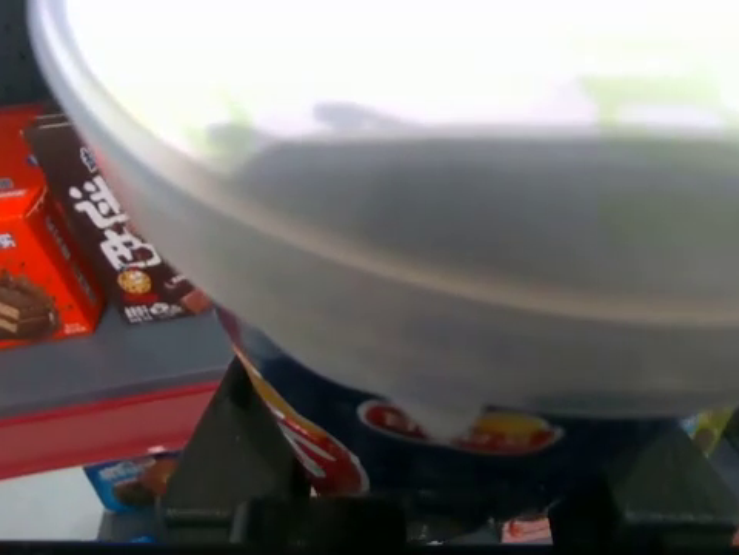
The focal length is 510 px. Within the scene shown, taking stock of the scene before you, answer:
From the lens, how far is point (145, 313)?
0.360 metres

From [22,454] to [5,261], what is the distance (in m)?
0.120

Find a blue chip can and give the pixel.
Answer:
[468,440]

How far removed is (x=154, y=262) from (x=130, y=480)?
0.432 meters

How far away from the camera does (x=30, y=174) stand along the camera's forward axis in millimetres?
463

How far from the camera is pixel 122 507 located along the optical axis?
665 millimetres

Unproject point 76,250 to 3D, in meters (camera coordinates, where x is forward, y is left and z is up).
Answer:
(0.347, 0.198, 0.018)

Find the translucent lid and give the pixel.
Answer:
[468, 232]

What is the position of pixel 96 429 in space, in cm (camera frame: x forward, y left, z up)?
(31.8, 17.0, -9.5)

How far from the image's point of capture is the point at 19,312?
13.48 inches

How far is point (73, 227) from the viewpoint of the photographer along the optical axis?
31.4 centimetres

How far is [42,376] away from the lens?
0.336 metres

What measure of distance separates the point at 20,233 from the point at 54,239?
0.021 meters

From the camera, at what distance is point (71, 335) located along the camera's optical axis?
14.17 inches

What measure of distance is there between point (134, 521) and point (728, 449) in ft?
2.653

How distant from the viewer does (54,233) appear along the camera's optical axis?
0.329 m
